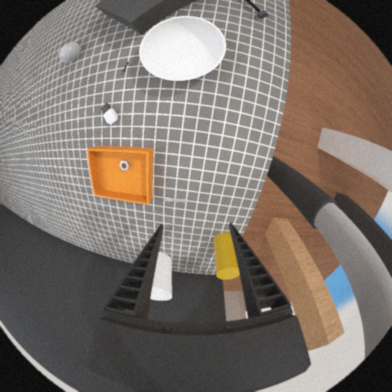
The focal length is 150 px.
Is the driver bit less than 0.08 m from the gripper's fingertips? no
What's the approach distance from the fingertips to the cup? 0.033 m
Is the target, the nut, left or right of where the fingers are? left
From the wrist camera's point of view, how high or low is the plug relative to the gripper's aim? up: 0.137 m
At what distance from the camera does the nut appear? 0.219 m
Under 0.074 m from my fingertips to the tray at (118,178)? no
